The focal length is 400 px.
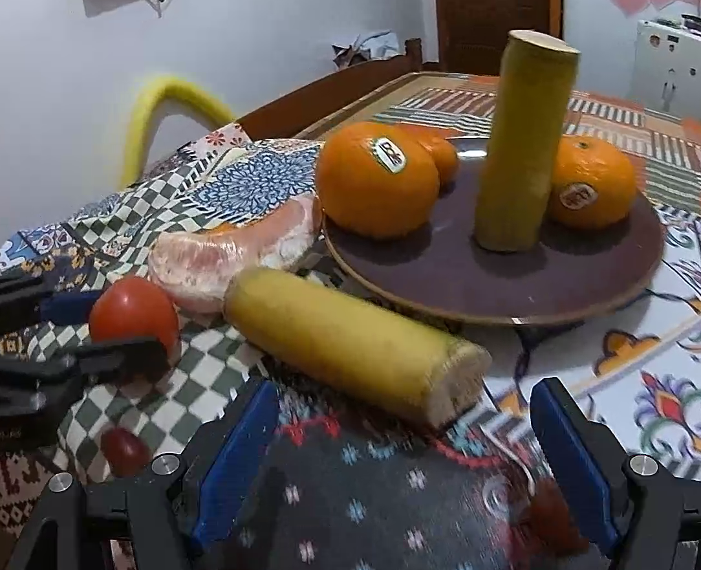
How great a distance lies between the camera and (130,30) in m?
0.944

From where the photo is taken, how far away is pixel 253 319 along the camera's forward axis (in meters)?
0.163

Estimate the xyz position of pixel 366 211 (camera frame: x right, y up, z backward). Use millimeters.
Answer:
(8, 35, -189)

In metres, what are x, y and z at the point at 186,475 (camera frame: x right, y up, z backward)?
(-0.036, -0.041, -0.074)

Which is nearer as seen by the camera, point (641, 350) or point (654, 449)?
point (654, 449)

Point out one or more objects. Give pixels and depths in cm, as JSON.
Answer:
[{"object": "plate", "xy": [498, 282], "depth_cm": 18.2}]

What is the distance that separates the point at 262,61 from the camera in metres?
1.450

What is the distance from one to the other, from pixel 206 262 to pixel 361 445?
122 millimetres

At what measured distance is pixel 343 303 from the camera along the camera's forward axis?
15.0 cm

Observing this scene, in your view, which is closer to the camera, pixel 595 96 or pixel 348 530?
pixel 348 530

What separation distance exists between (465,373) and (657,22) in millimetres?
1809

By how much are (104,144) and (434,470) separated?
52.14 inches

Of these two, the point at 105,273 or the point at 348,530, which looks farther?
the point at 105,273

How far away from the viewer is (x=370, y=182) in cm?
18.1

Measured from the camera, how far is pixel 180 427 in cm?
15.8

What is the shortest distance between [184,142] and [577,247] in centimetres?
141.4

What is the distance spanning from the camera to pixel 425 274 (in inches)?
7.63

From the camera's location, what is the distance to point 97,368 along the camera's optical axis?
0.140m
